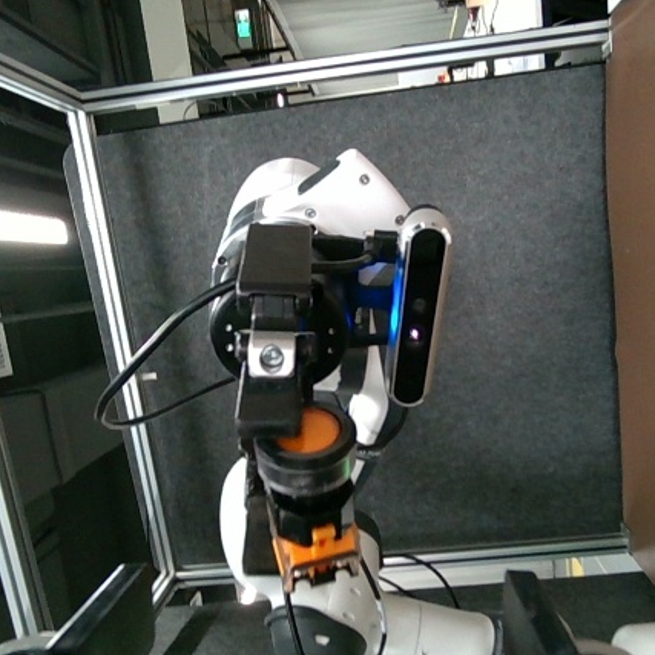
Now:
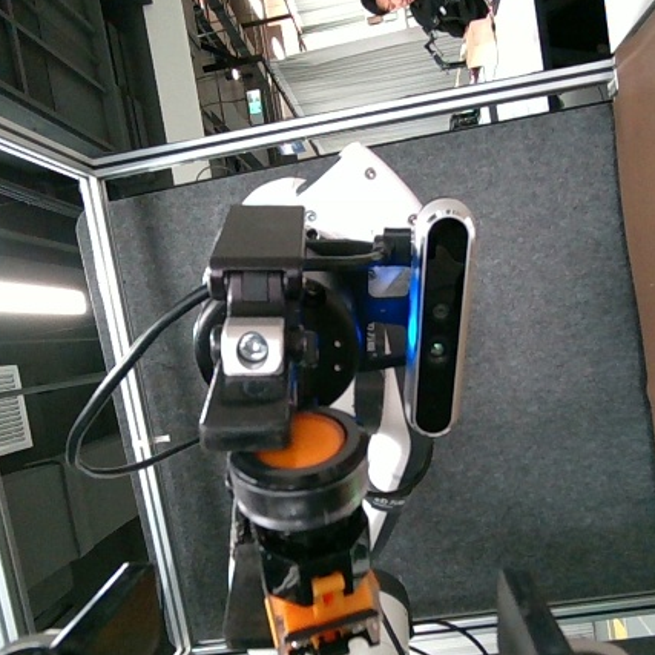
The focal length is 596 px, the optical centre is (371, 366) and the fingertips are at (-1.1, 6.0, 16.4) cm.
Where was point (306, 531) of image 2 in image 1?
[309, 496]
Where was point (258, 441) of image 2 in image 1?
[278, 431]
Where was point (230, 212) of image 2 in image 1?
[246, 221]
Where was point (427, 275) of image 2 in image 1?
[409, 278]
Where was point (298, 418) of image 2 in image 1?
[305, 412]
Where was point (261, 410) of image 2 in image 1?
[280, 408]
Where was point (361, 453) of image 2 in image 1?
[352, 441]
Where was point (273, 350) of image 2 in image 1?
[287, 358]
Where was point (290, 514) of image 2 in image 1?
[299, 485]
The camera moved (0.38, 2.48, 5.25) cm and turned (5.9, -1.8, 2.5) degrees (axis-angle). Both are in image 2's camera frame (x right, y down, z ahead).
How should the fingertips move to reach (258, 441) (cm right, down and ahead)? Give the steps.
Match in image 1: (278, 431)
Lens distortion: small
With the camera's turn undone = (278, 431) rotated by (-5.9, 1.8, -2.5) degrees = (300, 497)
Parallax in y = 497 - 441 = 56 px
Pixels from centre = 497 - 366 = 131 px
Depth = (focal length * move down - pixels from centre * move ahead) / parallax = (596 * 2.48 - 131 * 5.25) / 56 = (1478.08 - 687.75) / 56 = 790.33 / 56 = 14.1 cm
Right of the camera = (x - centre x) * depth / focal length = (258 - 371) * 14.1 / 596 = -2.7 cm
Down from the camera = (y - centre y) * depth / focal length = (441 - 366) * 14.1 / 596 = 1.8 cm
Offset = (right, down, depth) - fingertips = (-2.7, 1.8, 14.1) - (-1.1, 6.0, 16.4) = (-1.6, -4.2, -2.3) cm
Would closing now pinch that exact spot? no
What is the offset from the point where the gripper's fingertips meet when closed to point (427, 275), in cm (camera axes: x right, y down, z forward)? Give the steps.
Match in image 1: (409, 278)
Lens distortion: small
With the camera's turn undone = (409, 278) rotated by (-5.9, 1.8, -2.5) degrees = (425, 338)
Parallax in y = 338 - 275 = 63 px
Pixels from centre = 338 - 366 = -28 px
Depth = (focal length * move down - pixels from centre * move ahead) / parallax = (596 * 2.48 - (-28) * 5.25) / 63 = (1478.08 - (-147)) / 63 = 1625.08 / 63 = 25.8 cm
Right of the camera = (x - centre x) * depth / focal length = (427 - 371) * 25.8 / 596 = 2.4 cm
Down from the camera = (y - centre y) * depth / focal length = (275 - 366) * 25.8 / 596 = -3.9 cm
Offset = (right, down, depth) - fingertips = (2.4, -3.9, 25.8) - (-1.1, 6.0, 16.4) = (3.5, -9.9, 9.4) cm
Would closing now pinch that exact spot? no
